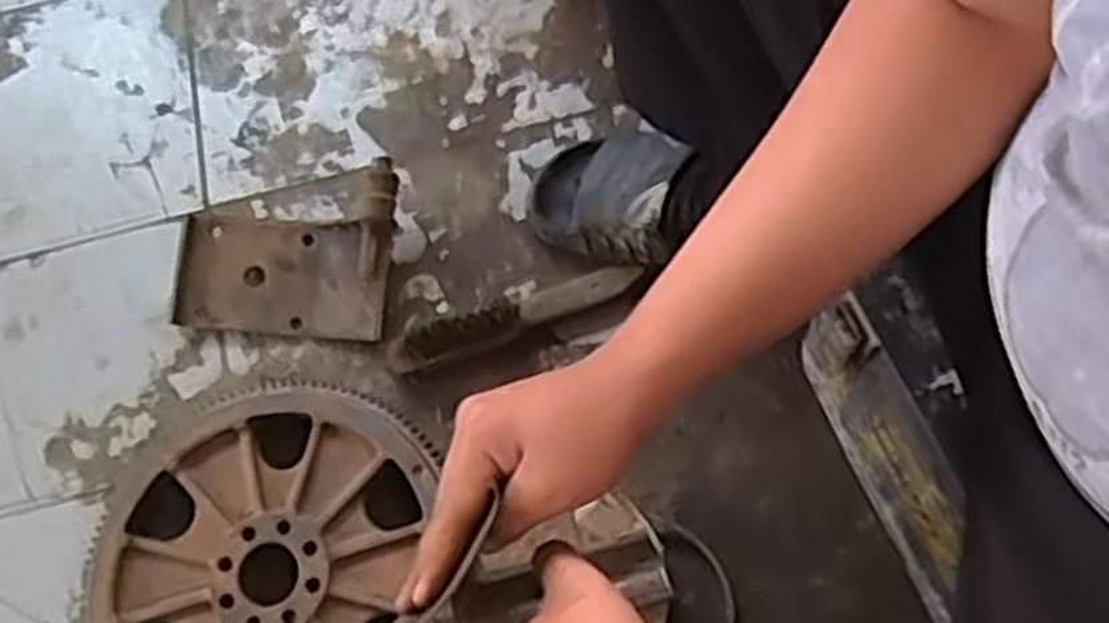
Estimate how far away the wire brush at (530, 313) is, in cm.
91.8
